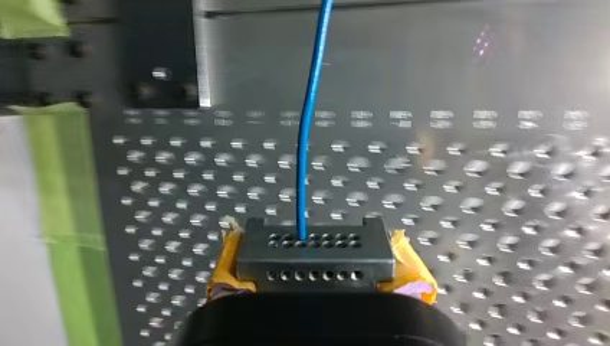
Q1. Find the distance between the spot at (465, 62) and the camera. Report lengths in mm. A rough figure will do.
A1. 208 mm from the camera.

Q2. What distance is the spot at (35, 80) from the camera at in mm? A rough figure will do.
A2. Depth: 275 mm.

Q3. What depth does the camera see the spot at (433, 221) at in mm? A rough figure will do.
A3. It's about 234 mm away.

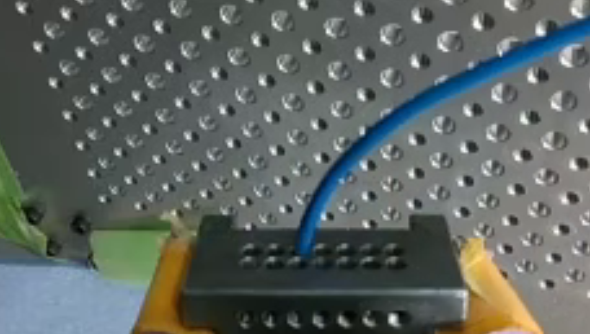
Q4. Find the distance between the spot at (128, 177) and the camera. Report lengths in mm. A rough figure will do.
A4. 388 mm from the camera.

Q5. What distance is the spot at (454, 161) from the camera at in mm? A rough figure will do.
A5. Depth: 308 mm.

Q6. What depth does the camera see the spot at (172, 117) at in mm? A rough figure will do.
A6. It's about 345 mm away.

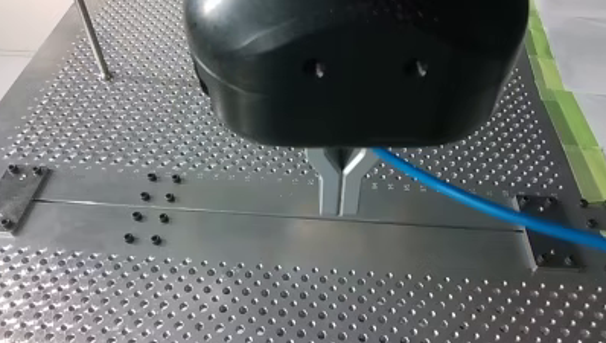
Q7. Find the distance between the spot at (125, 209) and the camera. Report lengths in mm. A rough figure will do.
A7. 544 mm from the camera.

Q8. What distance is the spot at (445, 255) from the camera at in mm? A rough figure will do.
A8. Depth: 510 mm.

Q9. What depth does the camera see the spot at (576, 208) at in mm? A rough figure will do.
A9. It's about 556 mm away.

